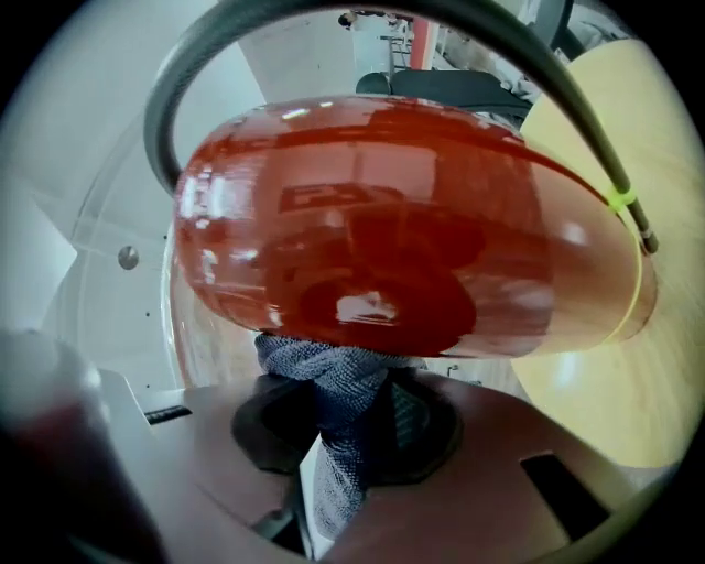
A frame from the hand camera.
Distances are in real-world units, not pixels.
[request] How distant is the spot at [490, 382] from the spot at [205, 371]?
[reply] 4.19 m
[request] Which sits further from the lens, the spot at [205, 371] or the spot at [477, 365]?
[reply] The spot at [205, 371]
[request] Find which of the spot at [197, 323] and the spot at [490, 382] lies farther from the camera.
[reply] The spot at [197, 323]
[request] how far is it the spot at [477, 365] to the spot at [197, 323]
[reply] 3.96 m
